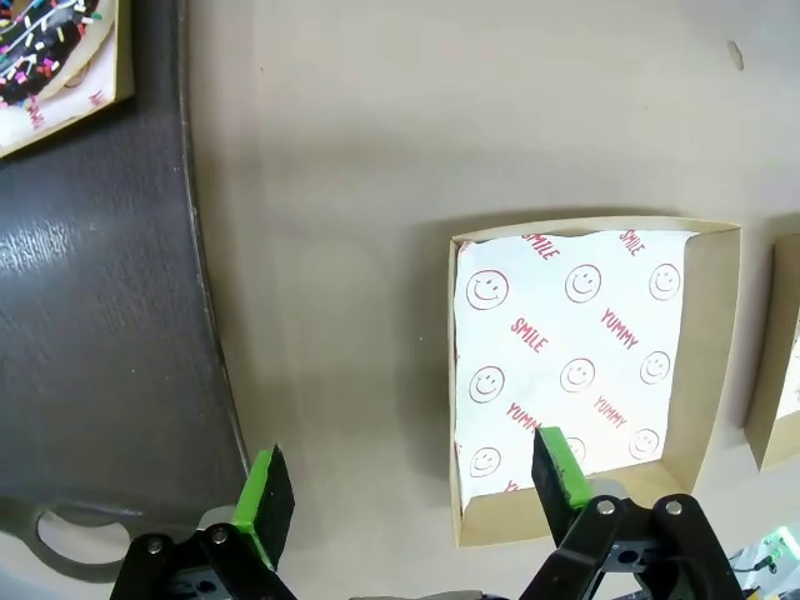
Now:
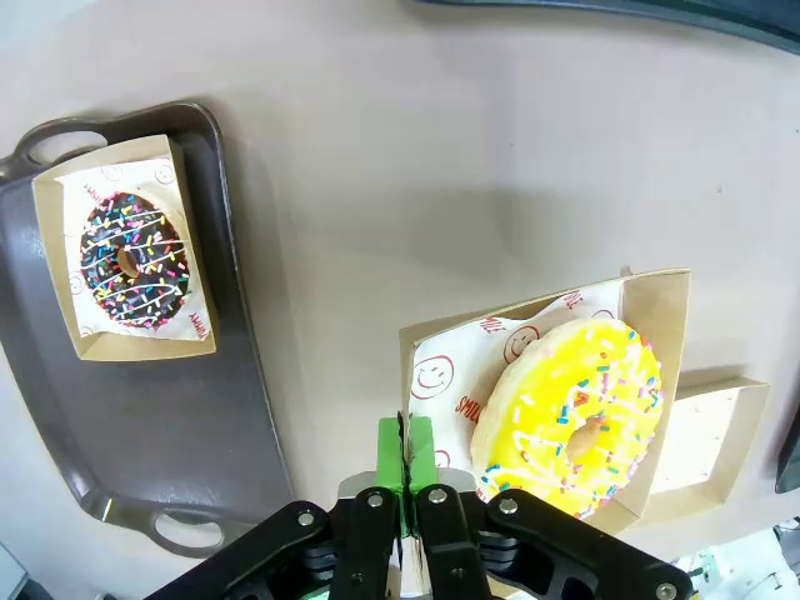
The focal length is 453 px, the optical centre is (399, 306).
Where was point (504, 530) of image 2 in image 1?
on the gripper
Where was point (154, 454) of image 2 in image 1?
[25, 394]
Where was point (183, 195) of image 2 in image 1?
out of view
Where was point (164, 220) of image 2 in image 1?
out of view
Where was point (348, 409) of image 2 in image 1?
[349, 255]
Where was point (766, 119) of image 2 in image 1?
out of view
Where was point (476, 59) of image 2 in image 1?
out of view
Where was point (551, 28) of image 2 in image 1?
out of view
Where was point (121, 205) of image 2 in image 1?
out of view
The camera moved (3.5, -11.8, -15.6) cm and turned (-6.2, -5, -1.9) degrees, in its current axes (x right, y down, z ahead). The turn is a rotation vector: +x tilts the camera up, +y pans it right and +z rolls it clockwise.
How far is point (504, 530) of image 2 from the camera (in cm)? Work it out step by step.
Same point in image 1: it moves with the camera, so can't triangulate
Estimated depth: about 9.0 cm
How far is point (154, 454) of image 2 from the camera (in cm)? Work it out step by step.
Same point in image 1: (25, 394)
Lens distortion: too large to triangulate
Estimated depth: about 36.8 cm
